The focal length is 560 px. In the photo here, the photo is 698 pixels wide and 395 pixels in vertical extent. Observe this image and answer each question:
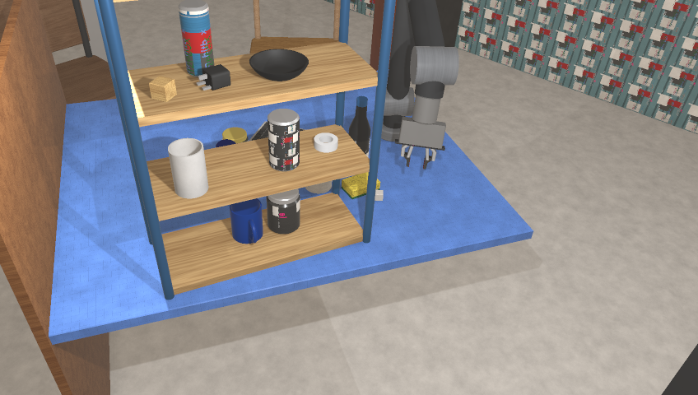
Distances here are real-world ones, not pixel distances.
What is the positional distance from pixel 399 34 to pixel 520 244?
3.821 feet

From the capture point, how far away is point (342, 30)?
1.22 metres

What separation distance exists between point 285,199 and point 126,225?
418 millimetres

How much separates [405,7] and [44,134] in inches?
38.91

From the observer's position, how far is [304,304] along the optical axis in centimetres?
201.1

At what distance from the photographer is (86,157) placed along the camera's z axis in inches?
62.98

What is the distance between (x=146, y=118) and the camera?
37.44 inches

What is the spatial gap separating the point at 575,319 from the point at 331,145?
4.193 feet

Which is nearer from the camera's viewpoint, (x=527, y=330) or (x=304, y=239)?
(x=304, y=239)

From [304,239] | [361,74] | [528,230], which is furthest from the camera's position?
[528,230]

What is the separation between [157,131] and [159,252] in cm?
71.8

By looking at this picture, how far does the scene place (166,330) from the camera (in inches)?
74.37

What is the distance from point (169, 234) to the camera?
134.3 centimetres

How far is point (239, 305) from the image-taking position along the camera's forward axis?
198.9 cm

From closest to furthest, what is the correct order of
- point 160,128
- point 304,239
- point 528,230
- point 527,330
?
point 304,239 → point 528,230 → point 160,128 → point 527,330

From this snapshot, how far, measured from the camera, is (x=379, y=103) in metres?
1.14

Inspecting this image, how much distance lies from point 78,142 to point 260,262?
2.522ft

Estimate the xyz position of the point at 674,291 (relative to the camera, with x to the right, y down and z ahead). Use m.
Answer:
(1.259, 0.365, 2.159)

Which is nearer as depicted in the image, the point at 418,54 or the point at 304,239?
the point at 418,54

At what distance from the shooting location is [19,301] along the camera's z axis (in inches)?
40.58

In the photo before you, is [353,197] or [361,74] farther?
[353,197]

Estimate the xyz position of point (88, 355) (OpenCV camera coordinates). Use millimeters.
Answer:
(-688, 416, 1473)

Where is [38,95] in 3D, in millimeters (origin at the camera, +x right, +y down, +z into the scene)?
(-792, -261, 1422)
